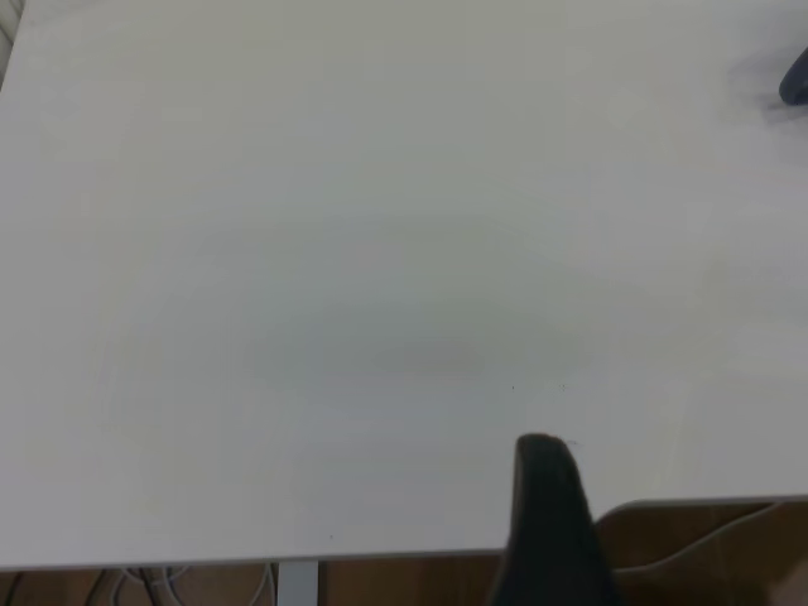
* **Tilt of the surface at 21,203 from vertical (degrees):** 90°
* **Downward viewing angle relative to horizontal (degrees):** 64°
